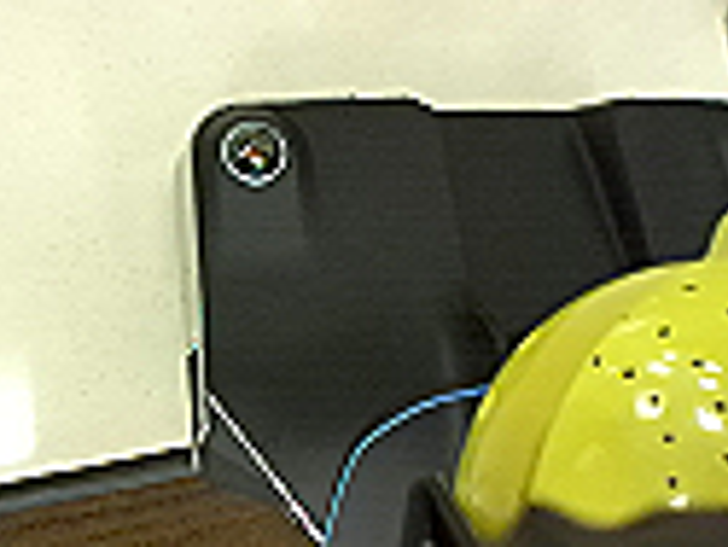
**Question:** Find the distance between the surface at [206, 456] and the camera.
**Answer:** 40.8 cm

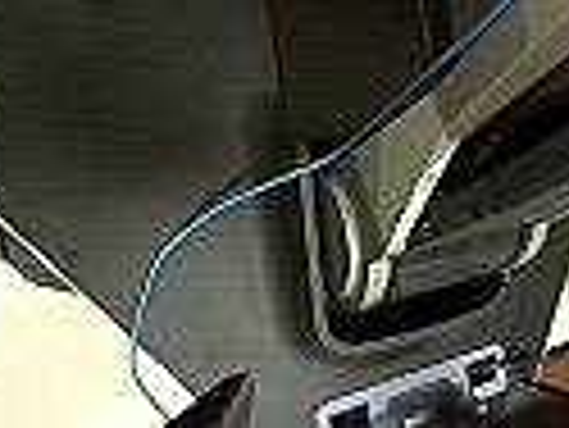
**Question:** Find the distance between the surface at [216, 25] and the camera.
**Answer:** 34.3 cm

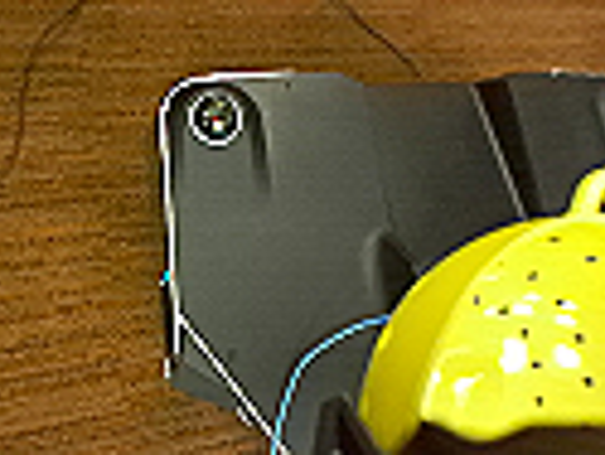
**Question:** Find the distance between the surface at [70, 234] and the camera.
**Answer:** 63.1 cm

